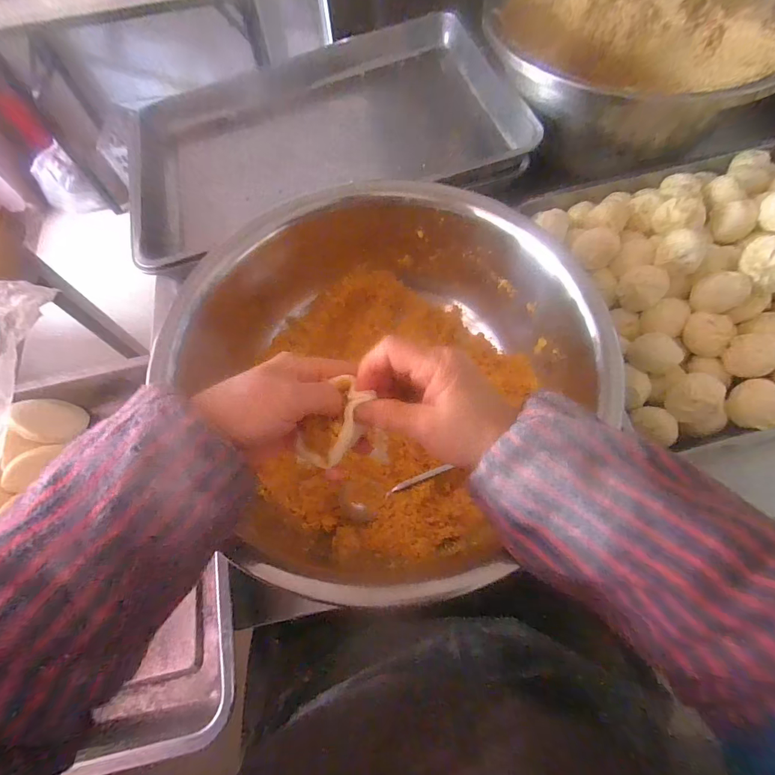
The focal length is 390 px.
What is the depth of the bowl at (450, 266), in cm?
42.9
